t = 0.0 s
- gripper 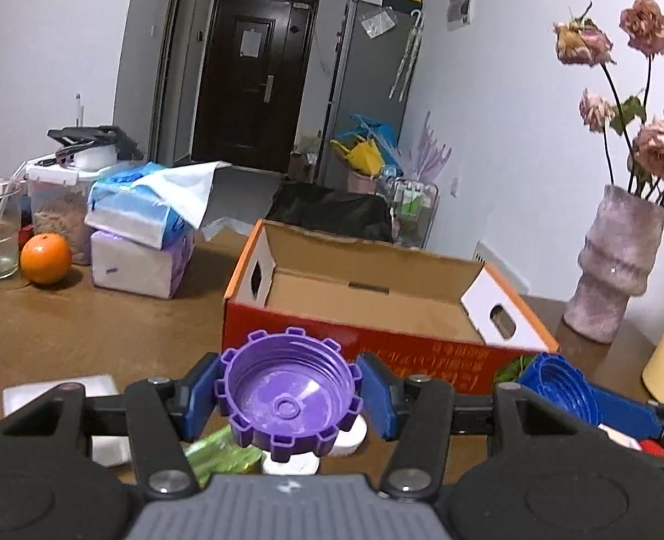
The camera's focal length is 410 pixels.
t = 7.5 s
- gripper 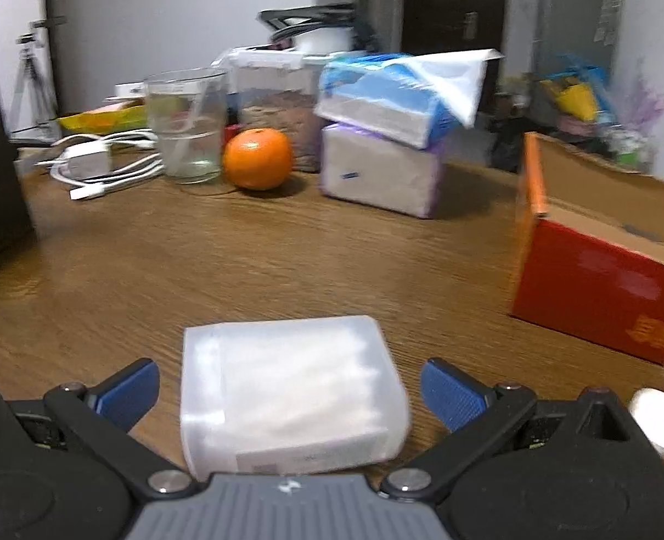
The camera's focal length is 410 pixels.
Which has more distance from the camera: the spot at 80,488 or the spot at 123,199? The spot at 123,199 is the farther one.
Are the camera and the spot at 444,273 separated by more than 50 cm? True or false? false
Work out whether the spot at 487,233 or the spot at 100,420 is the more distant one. I think the spot at 487,233.
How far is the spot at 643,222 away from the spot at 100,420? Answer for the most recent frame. 49.3 cm
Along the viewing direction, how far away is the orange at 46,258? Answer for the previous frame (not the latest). 37.3 cm.
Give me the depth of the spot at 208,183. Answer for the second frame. 38.3 cm from the camera.
